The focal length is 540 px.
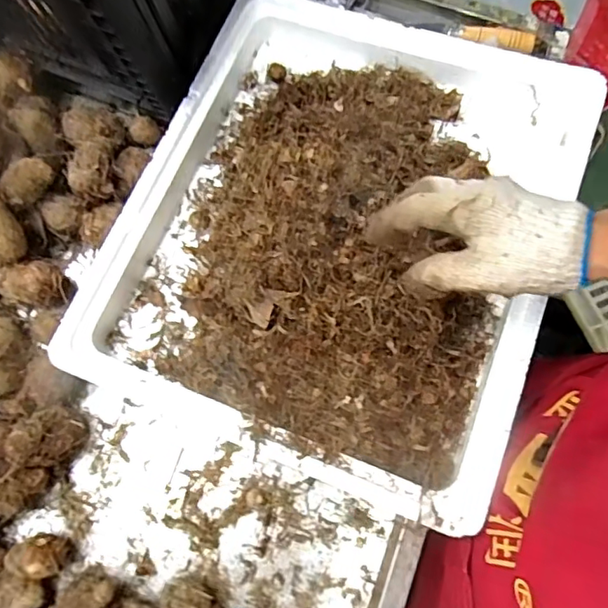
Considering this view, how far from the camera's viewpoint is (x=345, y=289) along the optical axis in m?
0.448

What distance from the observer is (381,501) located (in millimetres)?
408

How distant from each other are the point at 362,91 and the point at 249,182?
153 mm

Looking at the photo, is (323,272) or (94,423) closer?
(323,272)

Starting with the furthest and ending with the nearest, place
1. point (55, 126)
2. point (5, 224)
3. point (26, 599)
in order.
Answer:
point (55, 126), point (5, 224), point (26, 599)

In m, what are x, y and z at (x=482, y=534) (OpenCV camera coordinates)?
(0.131, 0.168, 0.399)

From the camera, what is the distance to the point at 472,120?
549mm

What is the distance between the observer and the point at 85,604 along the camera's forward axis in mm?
420

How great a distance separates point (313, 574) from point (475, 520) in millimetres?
152

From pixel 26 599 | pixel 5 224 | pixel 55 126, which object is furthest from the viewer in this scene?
pixel 55 126

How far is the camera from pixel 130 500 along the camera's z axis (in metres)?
0.483

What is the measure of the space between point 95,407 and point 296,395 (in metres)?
0.204

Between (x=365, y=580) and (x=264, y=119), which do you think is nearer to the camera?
(x=365, y=580)

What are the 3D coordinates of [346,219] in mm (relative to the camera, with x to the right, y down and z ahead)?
(36, -71, 451)

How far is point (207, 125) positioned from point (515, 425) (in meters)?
0.411

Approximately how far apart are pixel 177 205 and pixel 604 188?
1203 millimetres

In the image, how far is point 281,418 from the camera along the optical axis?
438 mm

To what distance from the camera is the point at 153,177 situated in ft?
1.688

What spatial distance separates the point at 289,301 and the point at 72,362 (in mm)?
192

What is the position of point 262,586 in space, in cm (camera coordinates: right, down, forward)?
(-3.5, 24.0, 46.1)

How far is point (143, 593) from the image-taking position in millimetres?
458

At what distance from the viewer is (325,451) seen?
1.396 ft

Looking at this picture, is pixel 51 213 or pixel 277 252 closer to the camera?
pixel 277 252
